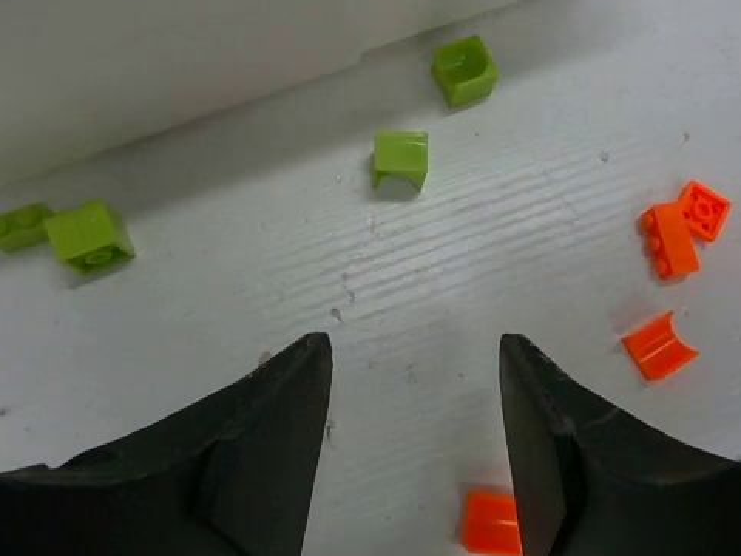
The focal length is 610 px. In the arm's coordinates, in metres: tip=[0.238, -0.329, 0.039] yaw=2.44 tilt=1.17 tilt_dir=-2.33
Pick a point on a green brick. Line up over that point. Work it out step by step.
Green brick: at (19, 229)
Where the gripper would land: (411, 365)
Error right in the image ~ -0.110 m
Error up in the image ~ 0.034 m
Image right, in the arm's axes = (cos(yaw), sin(yaw)) = (cos(2.44), sin(2.44)) = (-0.764, 0.645)
Image up, in the arm's axes = (-sin(yaw), cos(yaw)) = (-0.645, -0.764)
Move = error right * image right + error up * image up = -0.110 * (-0.764, 0.645) + 0.034 * (-0.645, -0.764) = (0.062, -0.097) m
New position = tip + move = (0.238, -0.329) + (0.062, -0.097) = (0.300, -0.426) m
Length of the move = sqrt(0.062**2 + (-0.097)**2) = 0.115 m
Lined up already (within 0.02 m)? 0.115 >= 0.02, so no
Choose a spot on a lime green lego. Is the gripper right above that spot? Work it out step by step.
Lime green lego: at (465, 70)
Where the gripper would land: (411, 365)
Error right in the image ~ 0.015 m
Error up in the image ~ 0.094 m
Image right, in the arm's axes = (cos(yaw), sin(yaw)) = (cos(2.44), sin(2.44)) = (-0.764, 0.645)
Image up, in the arm's axes = (-sin(yaw), cos(yaw)) = (-0.645, -0.764)
Move = error right * image right + error up * image up = 0.015 * (-0.764, 0.645) + 0.094 * (-0.645, -0.764) = (-0.072, -0.062) m
New position = tip + move = (0.238, -0.329) + (-0.072, -0.062) = (0.166, -0.391) m
Length of the move = sqrt((-0.072)**2 + (-0.062)**2) = 0.095 m
Lined up (within 0.02 m)? 0.095 >= 0.02, so no
